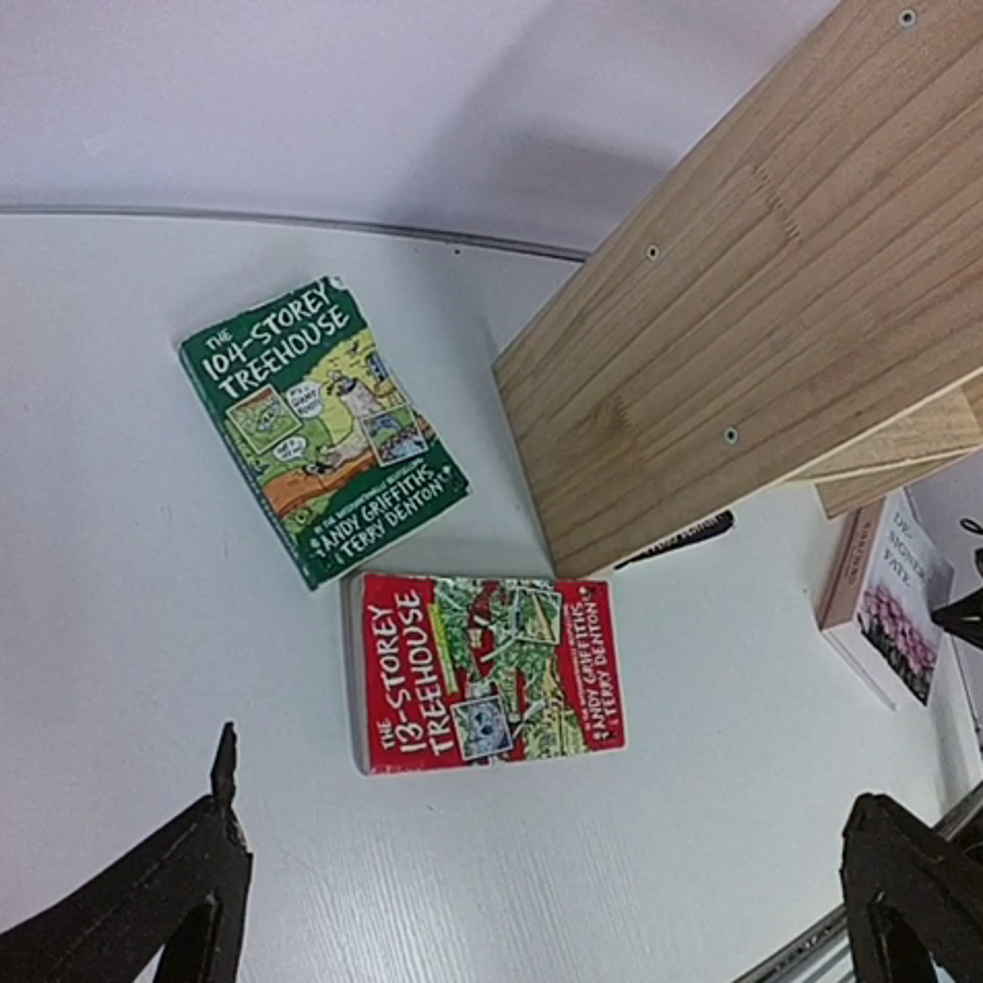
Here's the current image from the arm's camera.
Question: Which side would I find the green book on relative to my fingers, left or right?
Answer: The green book? left.

Question: How far in front of the end effector tip, along its axis, is the green book?
Answer: It's 0.362 metres.

